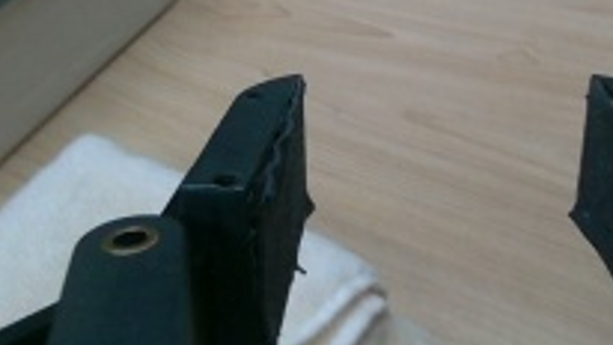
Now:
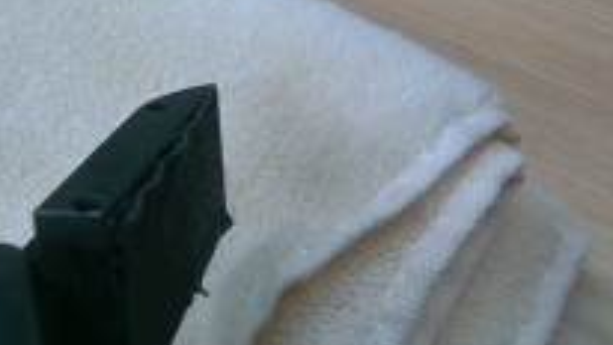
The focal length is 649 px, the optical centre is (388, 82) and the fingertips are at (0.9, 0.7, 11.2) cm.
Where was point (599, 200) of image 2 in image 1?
[454, 327]
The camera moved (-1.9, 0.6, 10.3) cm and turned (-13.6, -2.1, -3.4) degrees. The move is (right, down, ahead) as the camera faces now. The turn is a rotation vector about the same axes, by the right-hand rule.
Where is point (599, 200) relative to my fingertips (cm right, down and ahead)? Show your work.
Same point in image 1: (454, 327)
Lens distortion: small
Without the rotation = (454, 327) rotated by (13.6, 2.1, 3.4) degrees = (464, 167)
Shift in x = 464 − 599 = -135 px
Pixels from centre = 464 − 388 = 76 px
Depth = (focal length × move right − pixels from centre × move ahead) / shift = (649 × (-1.9) − 76 × 10.3) / (-135) = (-1233.1 − 782.8) / (-135) = -2015.9 / (-135) = 14.9 cm
Right of the camera = (x − centre x) × depth / focal length = (599 − 388) × 14.9 / 649 = 4.8 cm
Down from the camera = (y − centre y) × depth / focal length = (200 − 82) × 14.9 / 649 = 2.7 cm
From the fingertips = (right, down, depth) − fingertips = (4.8, 2.7, 14.9) − (0.9, 0.7, 11.2) = (3.9, 2.0, 3.7) cm
Between the fingers? no
